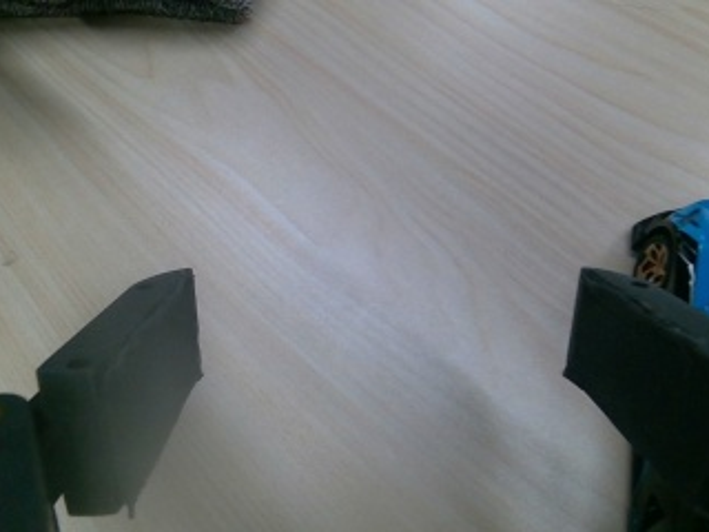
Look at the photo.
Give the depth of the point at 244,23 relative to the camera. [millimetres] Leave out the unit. 218
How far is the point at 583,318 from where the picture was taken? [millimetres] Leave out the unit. 93
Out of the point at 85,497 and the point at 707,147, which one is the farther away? point at 707,147
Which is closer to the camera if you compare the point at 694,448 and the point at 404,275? point at 694,448
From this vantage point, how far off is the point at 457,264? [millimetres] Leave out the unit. 164
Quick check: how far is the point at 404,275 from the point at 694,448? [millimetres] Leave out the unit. 102
